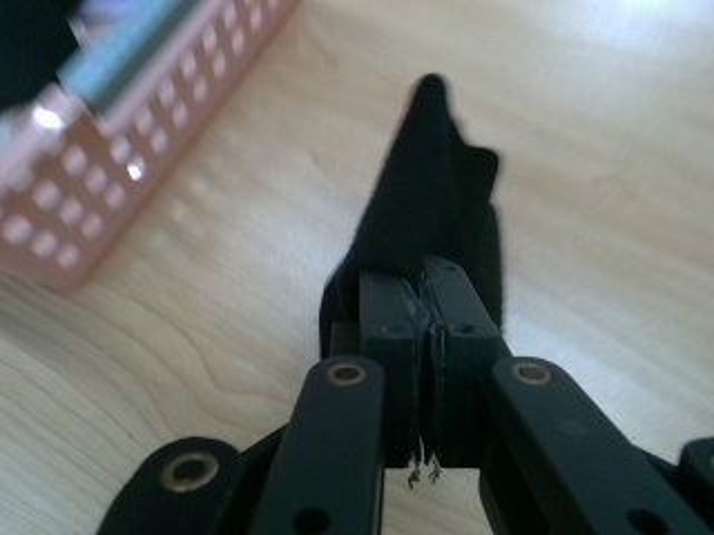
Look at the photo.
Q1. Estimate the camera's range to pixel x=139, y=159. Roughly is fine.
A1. I'd estimate 0.20 metres.

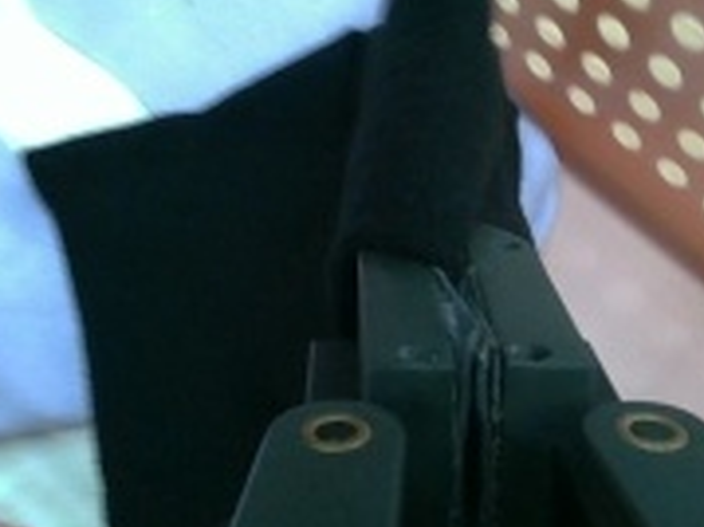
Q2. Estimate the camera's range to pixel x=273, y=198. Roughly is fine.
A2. I'd estimate 0.22 metres.

